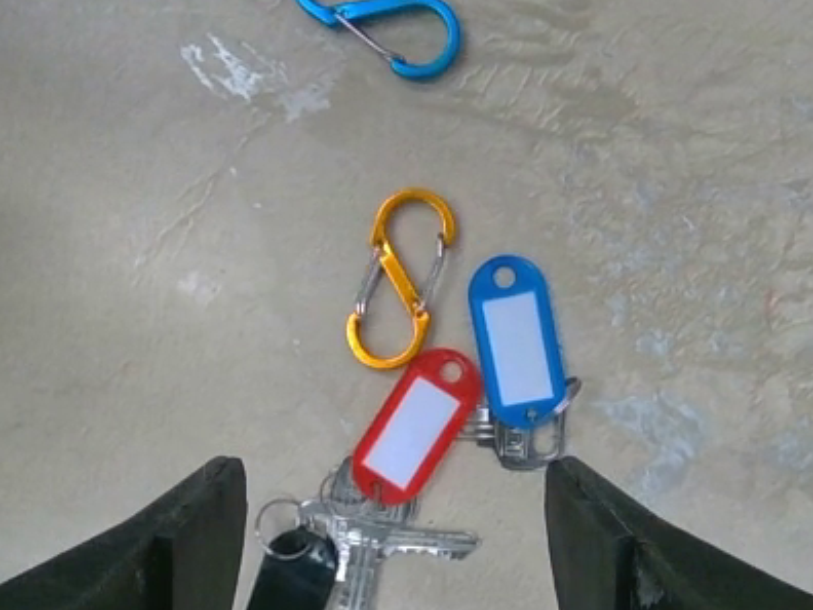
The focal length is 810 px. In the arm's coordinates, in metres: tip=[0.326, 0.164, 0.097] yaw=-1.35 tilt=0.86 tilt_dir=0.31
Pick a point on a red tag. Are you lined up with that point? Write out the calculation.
Red tag: at (434, 399)
Spot straight below the gripper: (426, 436)
Error right in the image ≈ 0.002 m
Error up in the image ≈ 0.011 m
Image right, in the arm's axes = (cos(yaw), sin(yaw)) = (cos(-1.35), sin(-1.35)) = (0.219, -0.976)
Image up, in the arm's axes = (-sin(yaw), cos(yaw)) = (0.976, 0.219)
Move = error right × image right + error up × image up = 0.002 × (0.219, -0.976) + 0.011 × (0.976, 0.219) = (0.011, 0.000) m
New position = tip + move = (0.326, 0.164) + (0.011, 0.000) = (0.337, 0.164) m
Length of the move = √(0.011² + 0.000²) = 0.011 m
Lined up (within 0.02 m)? 0.011 < 0.02, so yes
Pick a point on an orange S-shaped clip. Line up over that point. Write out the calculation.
Orange S-shaped clip: at (389, 265)
Spot straight below the gripper: (426, 436)
Error right in the image ≈ -0.010 m
Error up in the image ≈ 0.048 m
Image right, in the arm's axes = (cos(yaw), sin(yaw)) = (cos(-1.35), sin(-1.35)) = (0.219, -0.976)
Image up, in the arm's axes = (-sin(yaw), cos(yaw)) = (0.976, 0.219)
Move = error right × image right + error up × image up = -0.010 × (0.219, -0.976) + 0.048 × (0.976, 0.219) = (0.045, 0.020) m
New position = tip + move = (0.326, 0.164) + (0.045, 0.020) = (0.371, 0.184) m
Length of the move = √(0.045² + 0.020²) = 0.049 m
Lined up already (within 0.02 m)? 0.049 ≥ 0.02, so no
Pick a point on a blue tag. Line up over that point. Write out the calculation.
Blue tag: at (506, 288)
Spot straight below the gripper: (426, 436)
Error right in the image ≈ 0.023 m
Error up in the image ≈ 0.041 m
Image right, in the arm's axes = (cos(yaw), sin(yaw)) = (cos(-1.35), sin(-1.35)) = (0.219, -0.976)
Image up, in the arm's axes = (-sin(yaw), cos(yaw)) = (0.976, 0.219)
Move = error right × image right + error up × image up = 0.023 × (0.219, -0.976) + 0.041 × (0.976, 0.219) = (0.045, -0.013) m
New position = tip + move = (0.326, 0.164) + (0.045, -0.013) = (0.371, 0.151) m
Length of the move = √(0.045² + (-0.013)²) = 0.047 m
Lined up already (within 0.02 m)? 0.047 ≥ 0.02, so no
